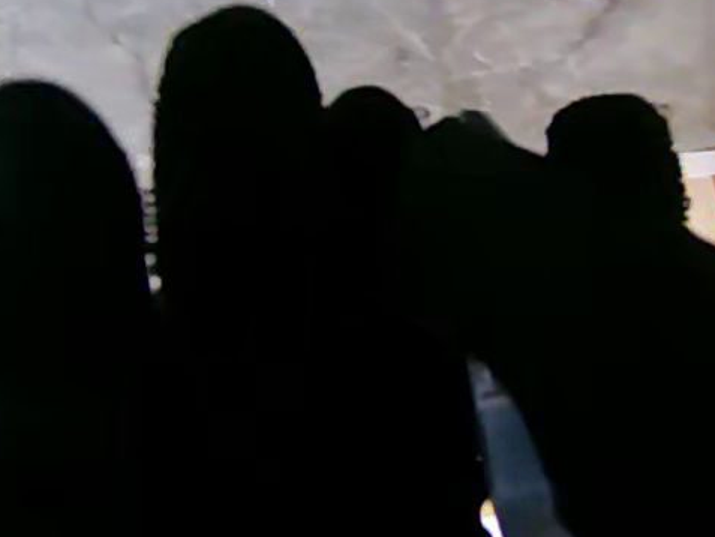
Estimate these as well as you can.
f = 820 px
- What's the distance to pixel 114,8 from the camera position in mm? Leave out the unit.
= 274
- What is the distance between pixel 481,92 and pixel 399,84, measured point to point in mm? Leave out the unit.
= 36
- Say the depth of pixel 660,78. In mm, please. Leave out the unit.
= 329
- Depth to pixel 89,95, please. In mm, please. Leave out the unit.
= 337
